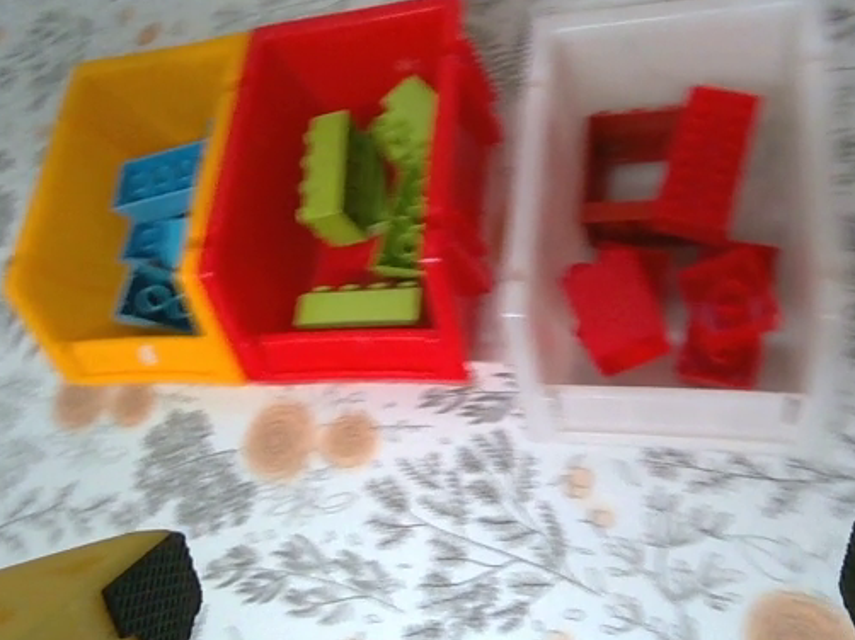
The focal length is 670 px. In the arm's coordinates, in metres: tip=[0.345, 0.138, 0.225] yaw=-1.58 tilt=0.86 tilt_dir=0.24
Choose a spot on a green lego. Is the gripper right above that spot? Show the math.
Green lego: pixel (344, 193)
Spot straight below the gripper: (656, 567)
Offset right in the picture ≈ -0.133 m
Offset up in the picture ≈ 0.179 m
Picture right, in the arm's axes = (cos(yaw), sin(yaw)) = (cos(-1.58), sin(-1.58)) = (-0.009, -1.000)
Picture up, in the arm's axes = (-sin(yaw), cos(yaw)) = (1.000, -0.009)
Move = offset right × picture right + offset up × picture up = -0.133 × (-0.009, -1.000) + 0.179 × (1.000, -0.009) = (0.180, 0.131) m
Goal = tip + move = (0.345, 0.138) + (0.180, 0.131) = (0.525, 0.269) m
Distance to move = √(0.180² + 0.131²) = 0.223 m
Lined up (within 0.02 m)? 0.223 ≥ 0.02, so no
